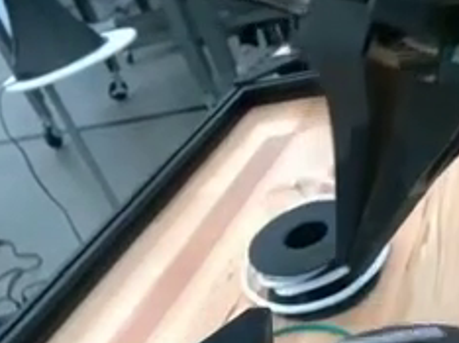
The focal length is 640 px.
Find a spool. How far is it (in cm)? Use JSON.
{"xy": [308, 289], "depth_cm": 33.5}
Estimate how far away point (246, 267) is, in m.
0.393
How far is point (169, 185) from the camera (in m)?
0.534
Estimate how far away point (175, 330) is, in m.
0.376
